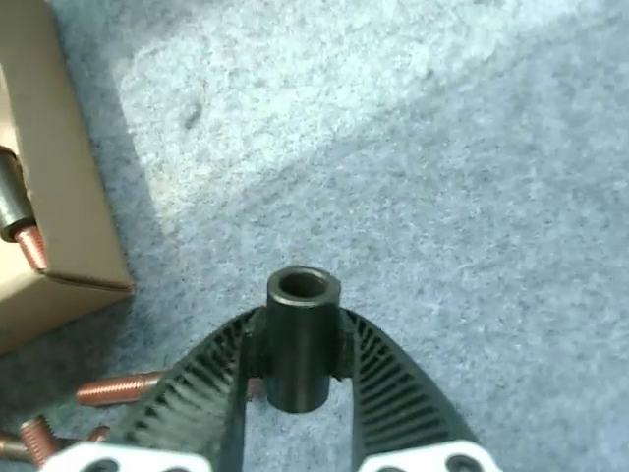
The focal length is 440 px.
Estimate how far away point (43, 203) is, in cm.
14.7
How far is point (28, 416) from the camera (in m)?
0.179
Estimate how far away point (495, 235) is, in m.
0.168
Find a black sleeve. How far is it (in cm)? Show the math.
Position in the image: (300, 346)
Edge pixels: (289, 412), (311, 267)
Apparent size = sqrt((311 - 289)**2 + (412 - 267)**2) = 147 px
Physical size ~ 3.9 cm
Depth = focal length * physical size / apparent size = 440 * 3.9 / 147 = 11.7 cm
